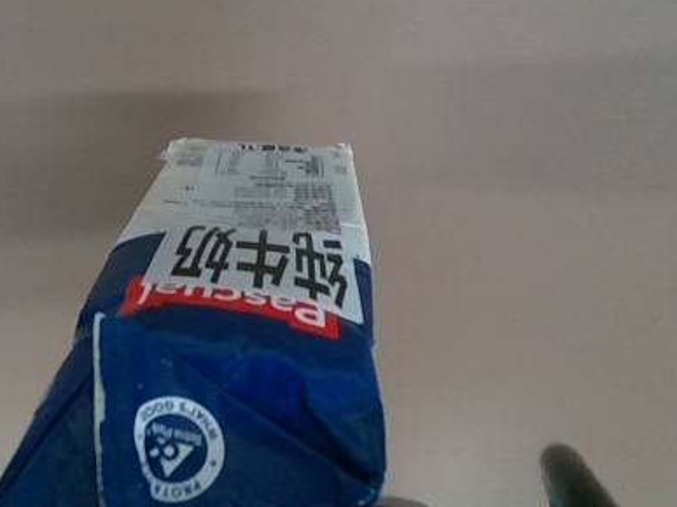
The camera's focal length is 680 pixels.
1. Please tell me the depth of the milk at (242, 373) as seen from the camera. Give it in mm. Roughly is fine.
133 millimeters.
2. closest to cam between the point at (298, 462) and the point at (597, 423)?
The point at (298, 462).
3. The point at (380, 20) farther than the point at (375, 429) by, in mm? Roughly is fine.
276 millimeters.
